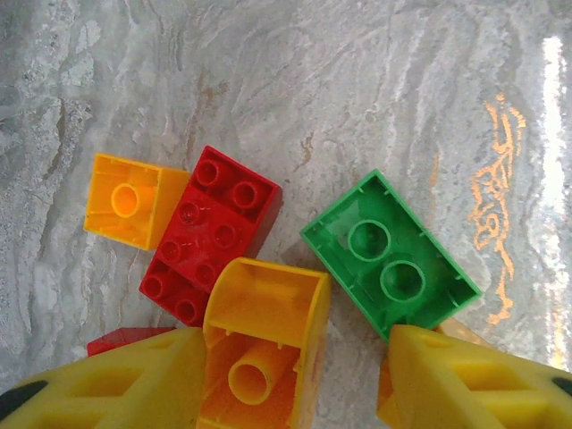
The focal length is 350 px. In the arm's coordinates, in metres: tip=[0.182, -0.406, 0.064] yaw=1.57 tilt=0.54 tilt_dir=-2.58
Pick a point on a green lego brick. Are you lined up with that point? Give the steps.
Green lego brick: at (390, 264)
Spot straight below the gripper: (299, 342)
Error right in the image ≈ 0.023 m
Error up in the image ≈ 0.020 m
Image right, in the arm's axes = (cos(yaw), sin(yaw)) = (cos(1.57), sin(1.57)) = (0.001, 1.000)
Image up, in the arm's axes = (-sin(yaw), cos(yaw)) = (-1.000, 0.001)
Move = error right × image right + error up × image up = 0.023 × (0.001, 1.000) + 0.020 × (-1.000, 0.001) = (-0.020, 0.023) m
Target = tip + move = (0.182, -0.406) + (-0.020, 0.023) = (0.162, -0.383) m
Distance to move = √((-0.020)² + 0.023²) = 0.030 m
Lined up (within 0.02 m)? 0.030 ≥ 0.02, so no
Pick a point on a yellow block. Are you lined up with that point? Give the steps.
Yellow block: at (134, 196)
Spot straight below the gripper: (299, 342)
Error right in the image ≈ -0.073 m
Error up in the image ≈ 0.043 m
Image right, in the arm's axes = (cos(yaw), sin(yaw)) = (cos(1.57), sin(1.57)) = (0.001, 1.000)
Image up, in the arm's axes = (-sin(yaw), cos(yaw)) = (-1.000, 0.001)
Move = error right × image right + error up × image up = -0.073 × (0.001, 1.000) + 0.043 × (-1.000, 0.001) = (-0.043, -0.073) m
Target = tip + move = (0.182, -0.406) + (-0.043, -0.073) = (0.139, -0.479) m
Distance to move = √((-0.043)² + (-0.073)²) = 0.085 m
Lined up (within 0.02 m)? 0.085 ≥ 0.02, so no
